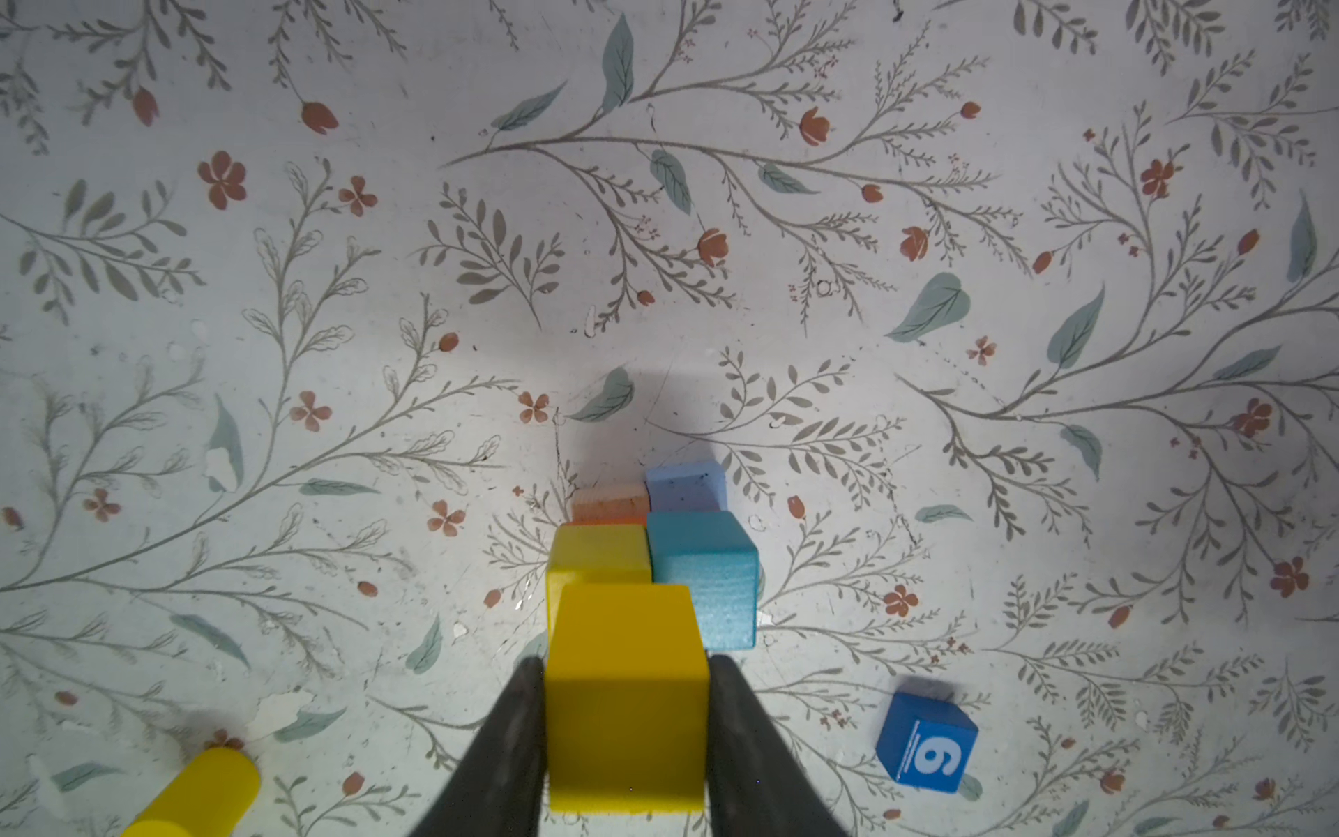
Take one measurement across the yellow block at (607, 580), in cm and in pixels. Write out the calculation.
Real size ≈ 2.9 cm
Edges: (546, 584), (652, 578)
Size in the image = √((652 − 546)² + (584 − 578)²) = 106 px
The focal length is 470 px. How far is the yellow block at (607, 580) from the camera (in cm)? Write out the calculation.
Distance = focal length × real size ÷ size in the image = 470 × 2.9 ÷ 106 = 12.9 cm
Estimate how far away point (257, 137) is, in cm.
16.3
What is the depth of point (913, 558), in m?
0.200
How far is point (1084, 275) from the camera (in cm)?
18.5
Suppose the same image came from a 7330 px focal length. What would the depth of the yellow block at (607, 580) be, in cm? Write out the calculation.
Distance = focal length × real size ÷ size in the image = 7330 × 2.9 ÷ 106 = 200.5 cm
